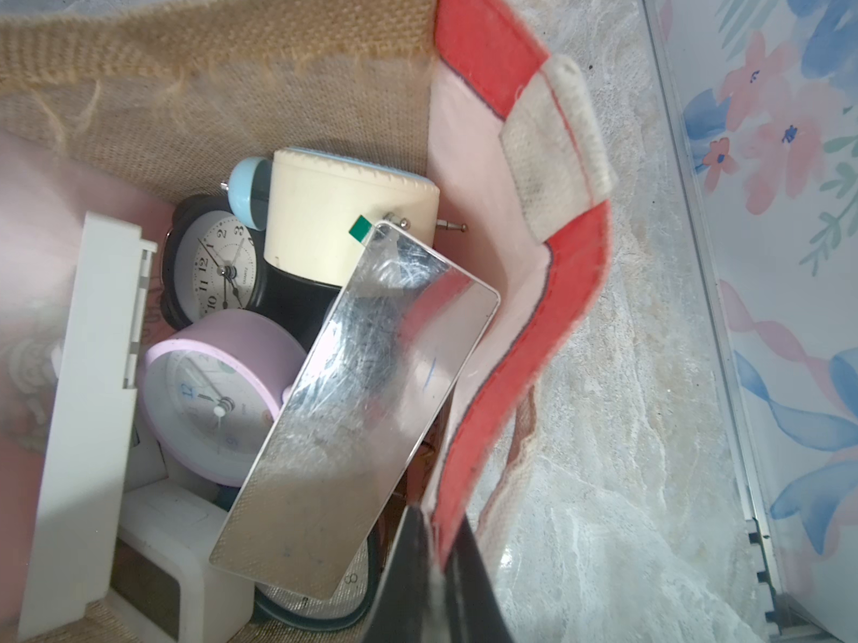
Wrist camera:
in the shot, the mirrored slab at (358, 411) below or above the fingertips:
Above.
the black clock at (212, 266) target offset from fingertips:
153 mm to the left, 13 mm up, 159 mm forward.
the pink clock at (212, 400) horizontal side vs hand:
Left.
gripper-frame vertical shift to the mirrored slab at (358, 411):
23 mm down.
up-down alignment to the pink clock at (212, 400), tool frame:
36 mm down.
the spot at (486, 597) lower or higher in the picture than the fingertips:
Lower.
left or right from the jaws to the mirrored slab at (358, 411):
Left.
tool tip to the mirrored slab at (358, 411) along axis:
70 mm.
